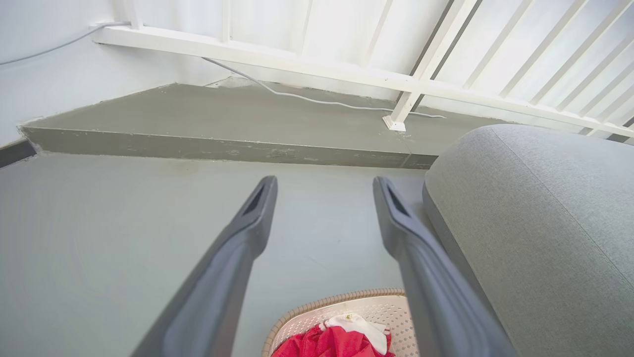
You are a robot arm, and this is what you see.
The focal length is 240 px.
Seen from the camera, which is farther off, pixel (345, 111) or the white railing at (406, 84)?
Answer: Pixel (345, 111), I'd say.
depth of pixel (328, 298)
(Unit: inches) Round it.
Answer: It's 14 inches away.
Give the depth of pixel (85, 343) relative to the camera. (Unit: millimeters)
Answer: Maybe 347 millimeters.
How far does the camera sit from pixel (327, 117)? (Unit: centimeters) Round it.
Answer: It's about 82 centimeters away.
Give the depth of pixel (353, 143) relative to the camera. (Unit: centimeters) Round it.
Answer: Approximately 76 centimeters.
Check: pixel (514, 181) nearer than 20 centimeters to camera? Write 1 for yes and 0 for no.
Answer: 0
